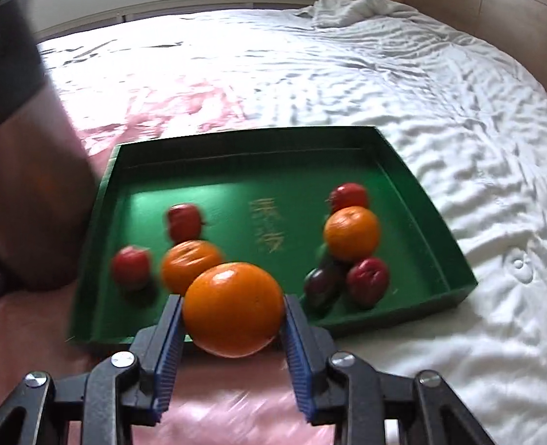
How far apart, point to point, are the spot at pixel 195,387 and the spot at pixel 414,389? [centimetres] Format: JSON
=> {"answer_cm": 13.1}
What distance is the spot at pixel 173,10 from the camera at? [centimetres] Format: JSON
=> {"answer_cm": 148.4}
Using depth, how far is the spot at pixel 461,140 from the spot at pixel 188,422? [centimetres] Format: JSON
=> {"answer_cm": 46.1}
